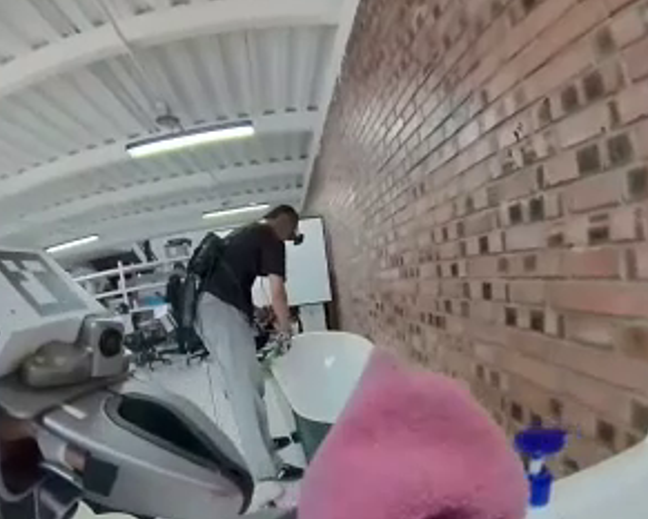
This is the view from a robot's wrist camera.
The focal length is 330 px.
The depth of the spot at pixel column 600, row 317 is 0.494 m.
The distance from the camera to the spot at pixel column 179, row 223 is 5.143 m.
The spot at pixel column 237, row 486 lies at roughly 0.130 m from the camera.
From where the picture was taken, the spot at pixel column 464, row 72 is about 0.899 m away.
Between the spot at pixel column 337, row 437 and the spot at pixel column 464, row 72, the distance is 1.080 m.
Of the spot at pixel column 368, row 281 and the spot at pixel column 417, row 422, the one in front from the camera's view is the spot at pixel column 417, row 422.
